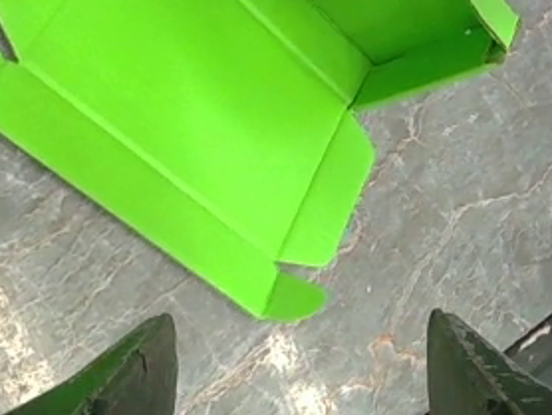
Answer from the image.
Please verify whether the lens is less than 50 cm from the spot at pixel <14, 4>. Yes.
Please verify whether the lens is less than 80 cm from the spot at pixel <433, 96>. Yes.
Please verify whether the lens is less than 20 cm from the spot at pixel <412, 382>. No.
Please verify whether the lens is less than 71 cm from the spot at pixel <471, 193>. Yes.
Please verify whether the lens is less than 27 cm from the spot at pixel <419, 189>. No.
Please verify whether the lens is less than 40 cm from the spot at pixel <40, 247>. Yes.
